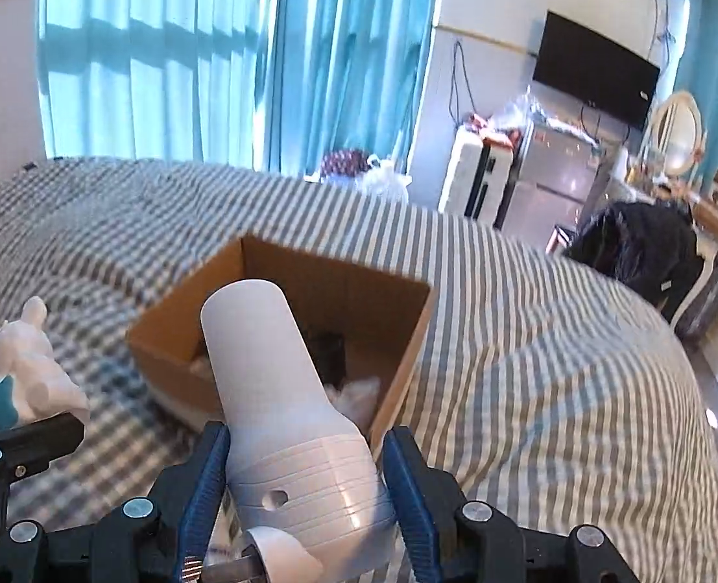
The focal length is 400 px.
* **camera depth of the spot at pixel (336, 27) (cm):** 195.2
* **depth of the spot at pixel (127, 469) (cm):** 26.8
* **the spot at pixel (395, 241) depth (from camera) (cm):** 62.4
* **the spot at pixel (619, 534) depth value (cm):** 25.2
* **front-most of the spot at pixel (517, 154), the spot at pixel (263, 123):** spot at pixel (517, 154)
